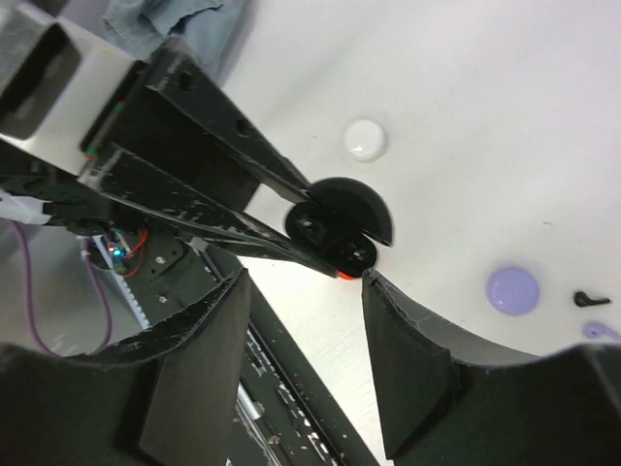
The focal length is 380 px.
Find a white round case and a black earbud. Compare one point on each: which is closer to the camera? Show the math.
White round case: pixel (367, 139), depth ~ 45.2 cm
Black earbud: pixel (582, 299), depth ~ 37.9 cm
Compare the depths: 37.9 < 45.2
Answer: black earbud
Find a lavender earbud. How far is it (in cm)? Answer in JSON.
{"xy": [601, 331], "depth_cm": 37.2}
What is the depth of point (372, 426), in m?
0.427
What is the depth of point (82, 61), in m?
0.152
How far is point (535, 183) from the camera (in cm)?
40.7
